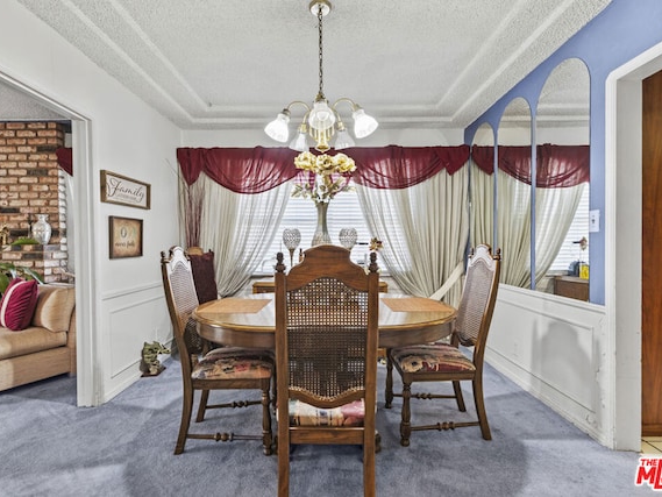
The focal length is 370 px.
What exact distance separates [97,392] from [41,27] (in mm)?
2390

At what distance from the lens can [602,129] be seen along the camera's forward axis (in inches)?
85.9

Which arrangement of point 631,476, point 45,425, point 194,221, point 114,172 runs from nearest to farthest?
1. point 631,476
2. point 45,425
3. point 114,172
4. point 194,221

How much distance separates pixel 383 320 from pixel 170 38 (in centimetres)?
234

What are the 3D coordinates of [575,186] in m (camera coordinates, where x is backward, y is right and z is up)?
(-2.44, 1.56, 0.40)

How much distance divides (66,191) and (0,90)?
112cm

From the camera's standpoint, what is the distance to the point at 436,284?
4.12 meters

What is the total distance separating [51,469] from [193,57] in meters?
2.76

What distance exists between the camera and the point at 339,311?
4.72 ft

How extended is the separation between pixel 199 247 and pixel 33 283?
1461 mm

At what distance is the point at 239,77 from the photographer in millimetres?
3132

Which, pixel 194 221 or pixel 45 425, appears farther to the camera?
pixel 194 221

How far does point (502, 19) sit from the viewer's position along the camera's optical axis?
237 centimetres

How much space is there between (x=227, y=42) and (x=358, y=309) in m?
2.20

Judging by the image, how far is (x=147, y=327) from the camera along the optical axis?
336 cm

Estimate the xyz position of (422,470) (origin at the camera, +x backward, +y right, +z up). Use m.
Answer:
(-1.87, 0.46, -1.11)

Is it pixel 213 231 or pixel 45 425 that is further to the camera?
pixel 213 231

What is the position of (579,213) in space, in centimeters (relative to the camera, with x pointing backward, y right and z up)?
(-239, 156, 22)

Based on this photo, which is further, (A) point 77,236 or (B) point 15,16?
(A) point 77,236

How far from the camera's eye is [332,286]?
4.61 ft

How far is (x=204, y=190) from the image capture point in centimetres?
414

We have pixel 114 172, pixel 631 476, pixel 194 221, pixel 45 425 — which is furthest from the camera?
pixel 194 221

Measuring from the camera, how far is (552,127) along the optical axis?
262 cm
